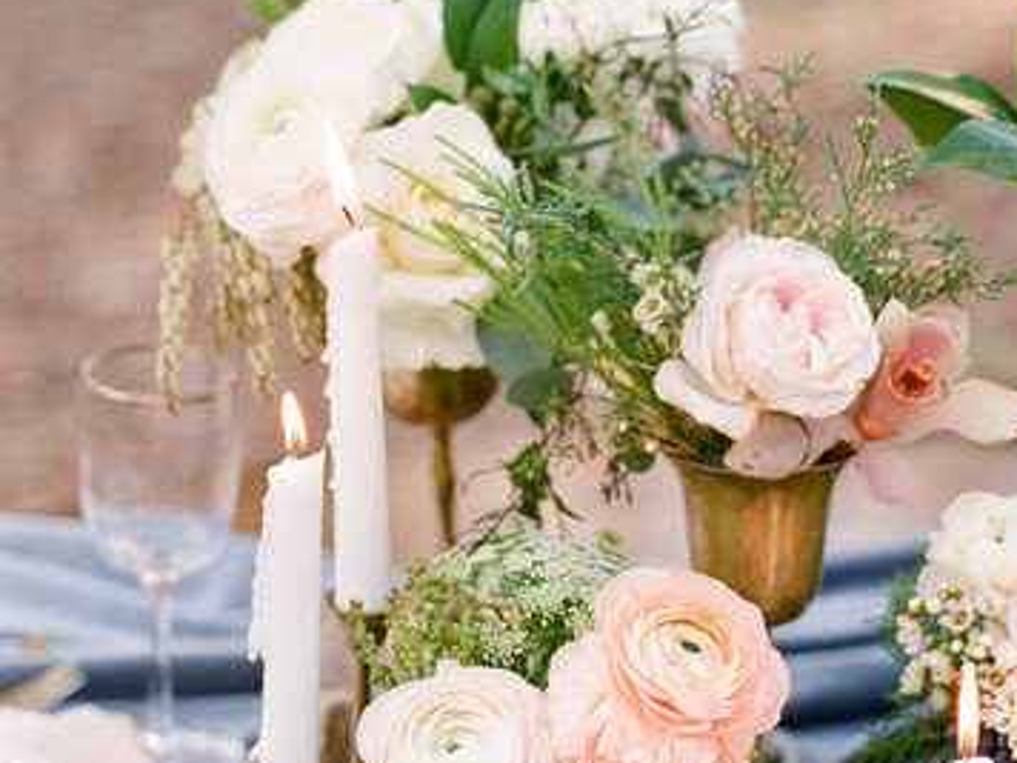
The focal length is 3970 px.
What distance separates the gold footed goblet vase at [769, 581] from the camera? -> Looks like 177.7 centimetres.
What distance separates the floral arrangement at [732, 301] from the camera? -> Looks like 169.5 centimetres.
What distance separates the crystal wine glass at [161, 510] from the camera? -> Looks like 193.8 centimetres.
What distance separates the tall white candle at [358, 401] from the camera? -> Looks like 168.1 centimetres.
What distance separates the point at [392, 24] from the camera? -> Looks like 188.7 centimetres.
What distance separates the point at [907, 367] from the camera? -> Looks like 174.9 centimetres.
